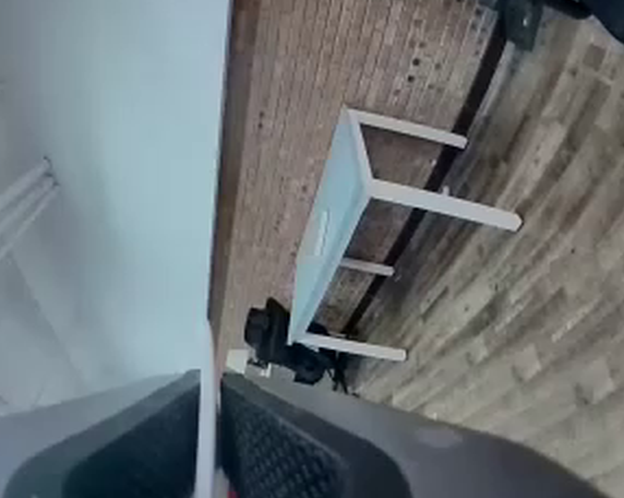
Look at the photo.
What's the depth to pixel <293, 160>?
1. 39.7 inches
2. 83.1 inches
2
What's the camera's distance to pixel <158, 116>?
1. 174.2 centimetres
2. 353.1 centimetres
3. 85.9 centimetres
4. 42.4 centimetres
1
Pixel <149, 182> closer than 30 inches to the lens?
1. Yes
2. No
2
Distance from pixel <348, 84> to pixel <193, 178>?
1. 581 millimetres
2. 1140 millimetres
2
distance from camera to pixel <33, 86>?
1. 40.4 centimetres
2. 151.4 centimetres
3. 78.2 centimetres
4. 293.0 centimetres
2
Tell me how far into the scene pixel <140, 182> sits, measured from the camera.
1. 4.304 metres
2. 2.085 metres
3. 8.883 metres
2
